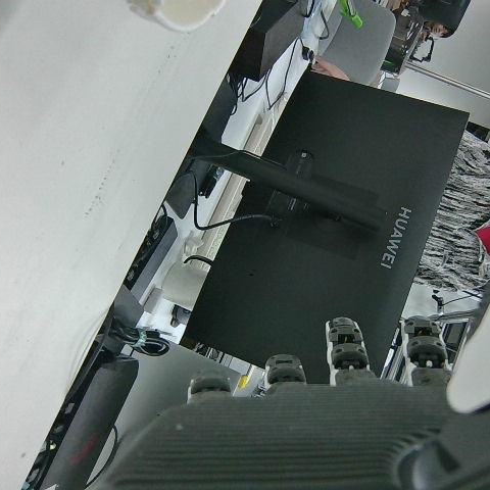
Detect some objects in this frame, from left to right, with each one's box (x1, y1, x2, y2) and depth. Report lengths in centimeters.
black cable: [64, 306, 113, 404]; 50.4 cm
black cable: [109, 322, 169, 356]; 68.2 cm
black Huawei monitor: [185, 72, 468, 383]; 76.0 cm
black cable: [226, 72, 240, 115]; 77.8 cm
black box: [230, 0, 306, 81]; 71.2 cm
grey chair: [318, 0, 395, 85]; 202.2 cm

